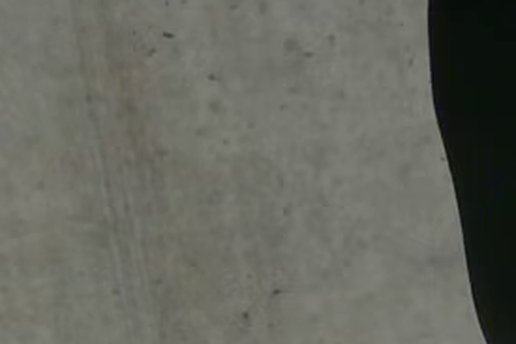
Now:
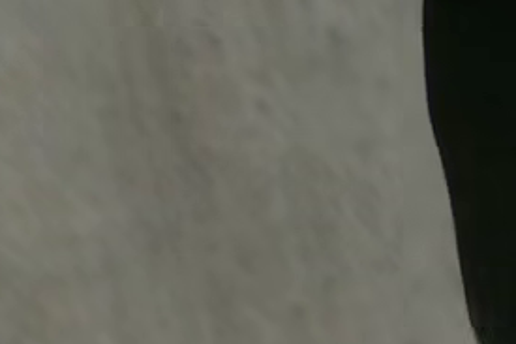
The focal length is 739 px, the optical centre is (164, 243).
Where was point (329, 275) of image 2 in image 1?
[277, 283]
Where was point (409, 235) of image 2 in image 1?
[359, 249]
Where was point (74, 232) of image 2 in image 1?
[17, 217]
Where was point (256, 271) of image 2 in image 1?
[203, 273]
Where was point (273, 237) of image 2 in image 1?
[222, 240]
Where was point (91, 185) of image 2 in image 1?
[38, 171]
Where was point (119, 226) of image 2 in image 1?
[65, 215]
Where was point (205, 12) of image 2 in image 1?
[165, 10]
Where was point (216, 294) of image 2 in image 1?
[161, 293]
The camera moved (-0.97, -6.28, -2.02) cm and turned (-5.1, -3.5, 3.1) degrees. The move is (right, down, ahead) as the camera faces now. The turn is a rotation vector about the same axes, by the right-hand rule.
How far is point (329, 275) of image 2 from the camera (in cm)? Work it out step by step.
Match in image 1: (277, 283)
Lens distortion: small
Without the rotation = (277, 283) rotated by (5.1, 3.5, -3.1) degrees = (324, 210)
Shift in y = 210 - 275 = -65 px
Pixels from centre = 210 - 243 = -33 px
Depth = (focal length · move down - pixels from centre · move ahead) / shift = (739 · (-6.28) - (-33) · (-2.02)) / (-65) = (-4640.92 - 66.66) / (-65) = -4707.58 / (-65) = 72.4 cm
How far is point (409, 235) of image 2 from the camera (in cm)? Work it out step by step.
Match in image 1: (359, 249)
Lens distortion: small
Without the rotation = (359, 249) rotated by (5.1, 3.5, -3.1) degrees = (407, 171)
Shift in y = 171 - 235 = -64 px
Pixels from centre = 171 - 243 = -72 px
Depth = (focal length · move down - pixels from centre · move ahead) / shift = (739 · (-6.28) - (-72) · (-2.02)) / (-64) = (-4640.92 - 145.44) / (-64) = -4786.36 / (-64) = 74.8 cm
